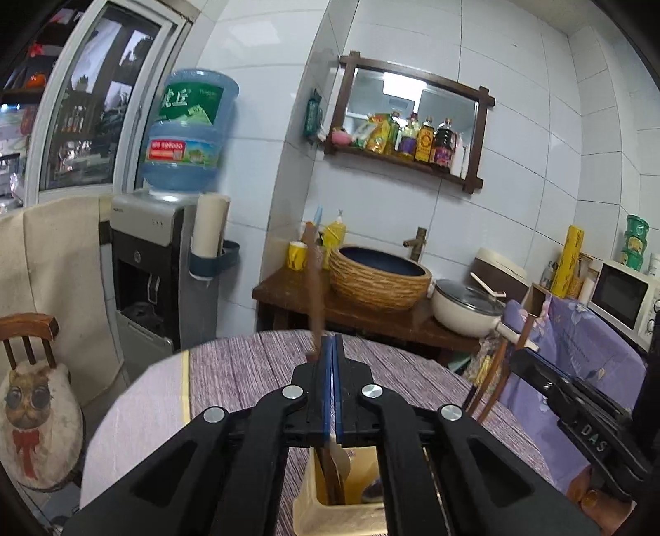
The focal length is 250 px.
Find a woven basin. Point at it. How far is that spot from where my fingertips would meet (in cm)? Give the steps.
Where the fingertips would meet: pixel (330, 343), depth: about 13.1 cm
Woven basin: pixel (374, 278), depth: about 75.4 cm
Forward = object depth - fingertip depth = 75.4 - 13.1 = 62.3 cm
Right of the fingertips: about 13.2 cm
Down from the fingertips: about -3.2 cm
Straight-line distance = sqrt(forward^2 + right^2 + down^2) = sqrt(62.3^2 + 13.2^2 + (-3.2)^2) = 63.8 cm
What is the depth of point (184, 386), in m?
0.338
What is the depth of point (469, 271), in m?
1.109
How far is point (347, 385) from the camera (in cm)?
8.3
